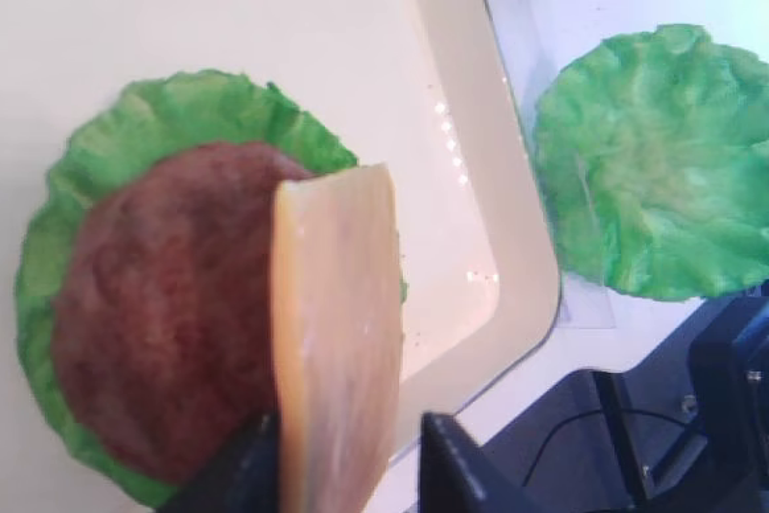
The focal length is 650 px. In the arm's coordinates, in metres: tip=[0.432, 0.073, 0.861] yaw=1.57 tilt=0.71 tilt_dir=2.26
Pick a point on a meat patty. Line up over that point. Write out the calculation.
Meat patty: pixel (163, 358)
Spot straight below the gripper: (250, 411)
Offset right in the image ≈ -0.022 m
Offset up in the image ≈ 0.013 m
Image right, in the arm's axes = (cos(yaw), sin(yaw)) = (cos(1.57), sin(1.57)) = (0.001, 1.000)
Image up, in the arm's axes = (-sin(yaw), cos(yaw)) = (-1.000, 0.001)
Move = offset right × image right + offset up × image up = -0.022 × (0.001, 1.000) + 0.013 × (-1.000, 0.001) = (-0.013, -0.022) m
Target = tip + move = (0.432, 0.073) + (-0.013, -0.022) = (0.419, 0.051) m
Length of the move = √((-0.013)² + (-0.022)²) = 0.026 m
Lined up to begin with (within 0.02 m)? 0.026 ≥ 0.02, so no
